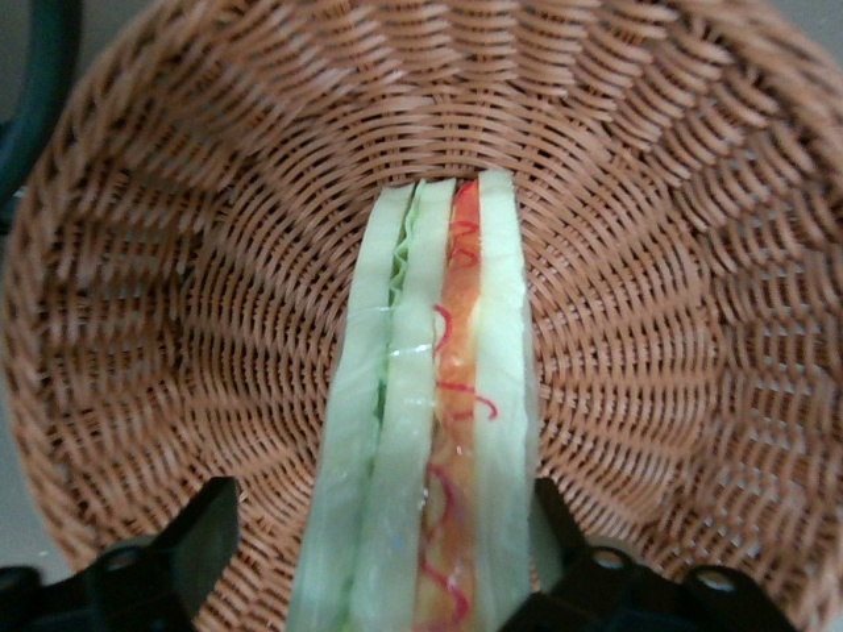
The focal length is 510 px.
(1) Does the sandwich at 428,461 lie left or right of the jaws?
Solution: right
